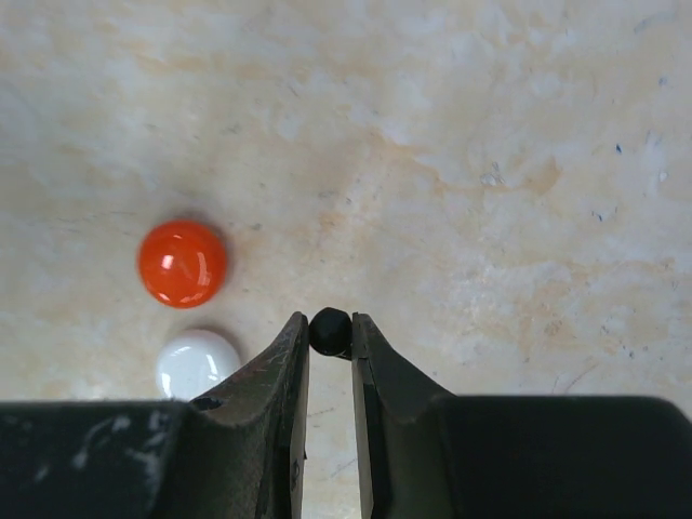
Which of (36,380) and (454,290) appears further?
(36,380)

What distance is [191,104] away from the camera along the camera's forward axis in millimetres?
228

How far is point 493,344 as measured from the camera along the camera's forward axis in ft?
0.765

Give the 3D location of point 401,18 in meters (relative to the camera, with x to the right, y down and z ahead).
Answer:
(0.028, -0.121, 0.209)

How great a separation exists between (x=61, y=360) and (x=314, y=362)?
0.164m

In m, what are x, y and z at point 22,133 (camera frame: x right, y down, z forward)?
(-0.187, -0.075, 0.242)

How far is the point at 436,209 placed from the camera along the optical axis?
0.223 meters

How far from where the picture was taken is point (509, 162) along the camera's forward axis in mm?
215

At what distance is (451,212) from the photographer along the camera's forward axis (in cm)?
22.3

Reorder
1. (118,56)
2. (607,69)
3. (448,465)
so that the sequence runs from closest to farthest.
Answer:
(448,465) < (607,69) < (118,56)

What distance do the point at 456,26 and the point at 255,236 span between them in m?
0.149

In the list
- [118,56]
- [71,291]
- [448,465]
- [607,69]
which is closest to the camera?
[448,465]

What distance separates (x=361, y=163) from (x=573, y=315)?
139 mm

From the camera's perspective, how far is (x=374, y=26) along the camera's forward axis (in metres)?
0.211

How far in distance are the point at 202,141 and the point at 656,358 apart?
272 mm

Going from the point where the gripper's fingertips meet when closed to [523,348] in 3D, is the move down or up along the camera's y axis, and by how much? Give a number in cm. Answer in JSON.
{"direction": "down", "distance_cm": 2.7}

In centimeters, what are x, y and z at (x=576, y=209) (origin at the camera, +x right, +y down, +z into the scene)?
(11.8, -2.8, 21.5)

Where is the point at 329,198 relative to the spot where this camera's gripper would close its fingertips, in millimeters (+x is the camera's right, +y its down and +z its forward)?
(-5, -55, 80)

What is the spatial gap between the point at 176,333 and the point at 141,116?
126 millimetres

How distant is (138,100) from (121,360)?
156 millimetres

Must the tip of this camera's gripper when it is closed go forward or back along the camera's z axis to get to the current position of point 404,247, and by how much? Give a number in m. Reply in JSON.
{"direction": "forward", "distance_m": 0.080}

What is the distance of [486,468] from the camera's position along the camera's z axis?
0.101 ft

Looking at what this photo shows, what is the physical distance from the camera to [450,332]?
0.235 m

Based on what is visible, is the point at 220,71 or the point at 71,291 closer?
the point at 220,71

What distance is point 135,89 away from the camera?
0.755 feet

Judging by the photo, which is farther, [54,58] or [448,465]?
[54,58]

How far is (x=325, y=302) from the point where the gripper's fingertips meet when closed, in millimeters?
91
